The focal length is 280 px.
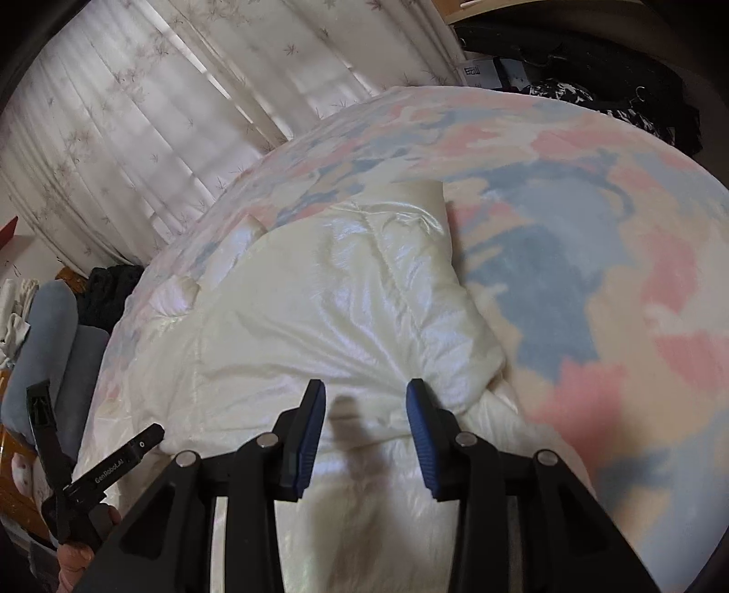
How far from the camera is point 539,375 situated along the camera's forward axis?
0.119 metres

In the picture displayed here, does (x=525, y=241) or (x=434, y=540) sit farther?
(x=525, y=241)

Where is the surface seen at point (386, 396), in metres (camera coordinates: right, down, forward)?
(0.010, 0.040, 0.132)

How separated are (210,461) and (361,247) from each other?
0.476 ft

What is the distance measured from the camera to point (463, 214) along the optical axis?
0.718 feet

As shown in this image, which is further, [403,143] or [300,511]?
[403,143]

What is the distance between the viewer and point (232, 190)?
0.892 m

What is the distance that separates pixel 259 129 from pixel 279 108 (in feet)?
0.416

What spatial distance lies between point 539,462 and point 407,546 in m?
0.080

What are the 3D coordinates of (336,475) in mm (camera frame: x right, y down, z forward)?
(-15, 85, 128)

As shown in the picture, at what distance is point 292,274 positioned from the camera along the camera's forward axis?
196 millimetres

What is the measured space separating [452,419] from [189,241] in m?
0.957

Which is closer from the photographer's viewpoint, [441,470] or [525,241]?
[441,470]

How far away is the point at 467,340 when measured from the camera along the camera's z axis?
0.393ft

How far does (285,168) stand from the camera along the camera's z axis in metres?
0.631

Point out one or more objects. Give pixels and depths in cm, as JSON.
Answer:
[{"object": "bed cover", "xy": [592, 227], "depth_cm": 14.2}]

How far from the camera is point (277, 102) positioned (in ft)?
2.889

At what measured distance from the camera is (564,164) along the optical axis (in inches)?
7.30
